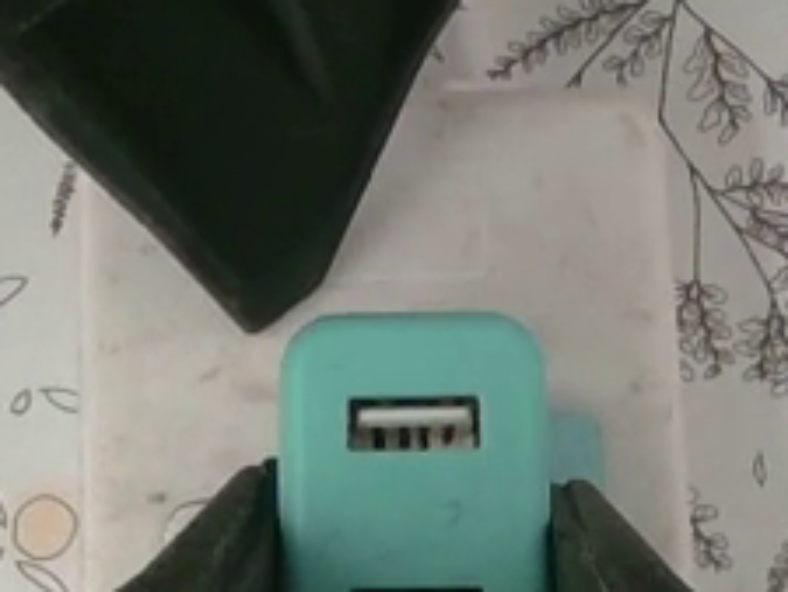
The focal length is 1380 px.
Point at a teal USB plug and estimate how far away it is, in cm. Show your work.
Position in the image: (415, 495)
Edges: (281, 527), (548, 527)
Size in the image = 548 - 281 = 267 px
Real size ≈ 2.5 cm
Distance = focal length × real size / size in the image = 1380 × 2.5 / 267 = 12.9 cm
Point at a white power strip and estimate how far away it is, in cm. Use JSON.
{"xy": [611, 239], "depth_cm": 18.1}
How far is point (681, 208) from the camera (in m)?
0.21
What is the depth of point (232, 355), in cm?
17.5
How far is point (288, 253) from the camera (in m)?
0.16
